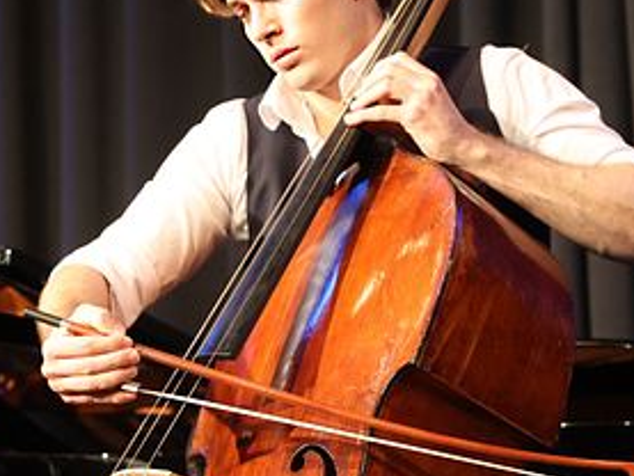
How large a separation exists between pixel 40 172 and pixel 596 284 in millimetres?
2145

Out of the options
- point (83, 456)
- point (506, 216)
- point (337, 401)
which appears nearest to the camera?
point (337, 401)

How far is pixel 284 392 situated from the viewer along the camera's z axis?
12.4ft

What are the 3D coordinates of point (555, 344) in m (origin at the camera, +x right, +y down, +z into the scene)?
(0.23, 0.10, 4.00)

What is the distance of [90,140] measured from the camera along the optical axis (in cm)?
941

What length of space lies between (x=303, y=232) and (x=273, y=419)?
433 mm

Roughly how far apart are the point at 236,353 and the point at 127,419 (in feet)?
8.36

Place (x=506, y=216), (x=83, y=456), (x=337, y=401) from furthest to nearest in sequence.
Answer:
(x=83, y=456) → (x=506, y=216) → (x=337, y=401)

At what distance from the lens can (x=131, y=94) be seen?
9.24 meters

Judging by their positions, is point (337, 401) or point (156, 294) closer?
point (337, 401)

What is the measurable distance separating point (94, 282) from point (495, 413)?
3.34ft

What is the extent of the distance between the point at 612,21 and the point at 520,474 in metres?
4.29

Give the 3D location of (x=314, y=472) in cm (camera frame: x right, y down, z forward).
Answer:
(0, 21, 369)

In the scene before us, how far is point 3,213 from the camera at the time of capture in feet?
31.3

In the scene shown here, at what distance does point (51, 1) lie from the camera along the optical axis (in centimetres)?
980

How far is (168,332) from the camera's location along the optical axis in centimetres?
585

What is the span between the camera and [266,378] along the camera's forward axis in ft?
12.9

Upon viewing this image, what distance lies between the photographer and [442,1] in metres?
4.36

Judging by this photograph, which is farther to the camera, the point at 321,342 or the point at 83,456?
the point at 83,456

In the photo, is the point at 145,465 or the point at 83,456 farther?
the point at 83,456

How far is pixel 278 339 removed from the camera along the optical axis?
13.1 ft

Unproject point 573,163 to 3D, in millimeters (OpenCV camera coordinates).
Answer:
(273, -79, 4366)

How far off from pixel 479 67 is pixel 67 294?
546 millimetres
